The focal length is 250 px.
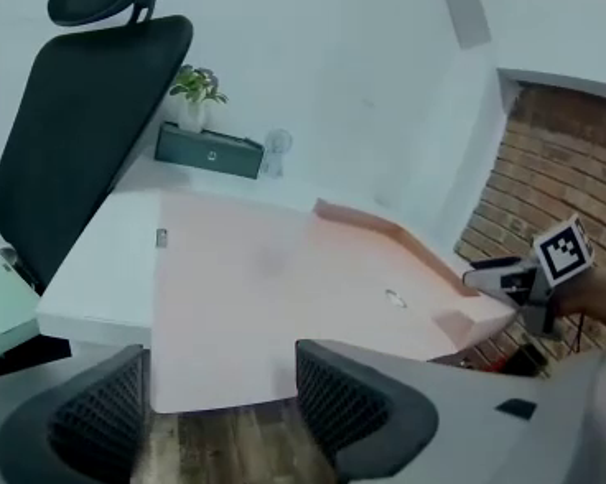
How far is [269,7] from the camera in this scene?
49.8 cm

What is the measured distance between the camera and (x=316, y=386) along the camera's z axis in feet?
0.271

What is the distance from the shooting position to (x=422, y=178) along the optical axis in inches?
38.28

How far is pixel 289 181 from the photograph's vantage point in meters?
0.691

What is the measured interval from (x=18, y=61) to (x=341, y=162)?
991mm

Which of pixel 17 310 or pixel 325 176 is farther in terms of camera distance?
pixel 325 176

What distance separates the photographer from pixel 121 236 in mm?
178

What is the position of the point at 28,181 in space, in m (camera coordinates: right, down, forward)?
(-0.466, -0.103, 0.252)

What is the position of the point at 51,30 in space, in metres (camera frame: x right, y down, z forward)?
(-0.547, -0.523, 0.264)

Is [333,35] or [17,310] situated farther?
[333,35]

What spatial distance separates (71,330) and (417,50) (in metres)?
1.105

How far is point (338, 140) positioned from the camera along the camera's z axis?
77.6 centimetres

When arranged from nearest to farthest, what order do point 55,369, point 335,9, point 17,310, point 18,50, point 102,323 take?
point 55,369
point 102,323
point 17,310
point 18,50
point 335,9

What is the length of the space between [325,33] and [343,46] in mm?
68

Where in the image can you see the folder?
(298,285)

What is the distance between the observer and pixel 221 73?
530 mm

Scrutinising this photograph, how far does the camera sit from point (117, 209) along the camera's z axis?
0.213 meters

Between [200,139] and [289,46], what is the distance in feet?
1.261
